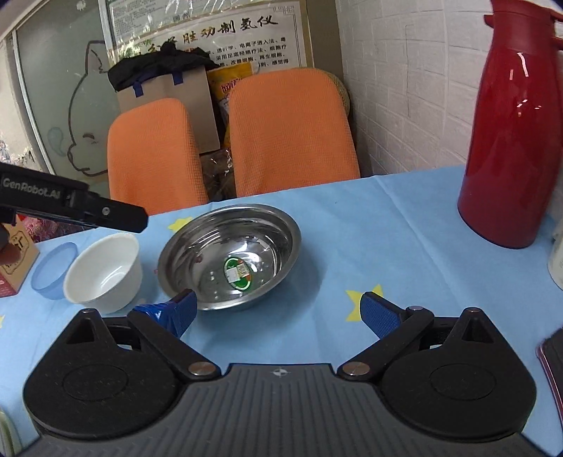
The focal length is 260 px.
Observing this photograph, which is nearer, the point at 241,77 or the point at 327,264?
the point at 327,264

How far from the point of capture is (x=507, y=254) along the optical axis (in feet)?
0.737

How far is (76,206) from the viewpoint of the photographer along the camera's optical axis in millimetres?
105

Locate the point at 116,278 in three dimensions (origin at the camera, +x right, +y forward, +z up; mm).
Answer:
(-215, 291, -65)

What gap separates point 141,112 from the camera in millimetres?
700

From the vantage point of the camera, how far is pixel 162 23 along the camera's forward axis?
84.2 cm

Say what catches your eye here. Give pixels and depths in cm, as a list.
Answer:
- white bowl (106, 272): 29.0 cm

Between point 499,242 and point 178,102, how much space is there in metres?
0.840

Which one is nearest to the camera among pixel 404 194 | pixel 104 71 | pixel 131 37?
pixel 404 194

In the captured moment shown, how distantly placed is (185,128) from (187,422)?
31.33 inches

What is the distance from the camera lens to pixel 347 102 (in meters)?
1.000

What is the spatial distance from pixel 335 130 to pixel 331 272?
62.3 cm

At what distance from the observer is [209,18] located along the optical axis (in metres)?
0.864

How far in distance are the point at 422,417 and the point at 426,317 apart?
50 mm

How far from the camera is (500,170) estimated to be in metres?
0.214

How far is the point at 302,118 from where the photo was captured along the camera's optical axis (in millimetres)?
752

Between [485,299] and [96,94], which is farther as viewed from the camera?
[96,94]

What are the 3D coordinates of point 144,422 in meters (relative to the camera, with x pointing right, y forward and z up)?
(-0.026, 0.035, -0.037)
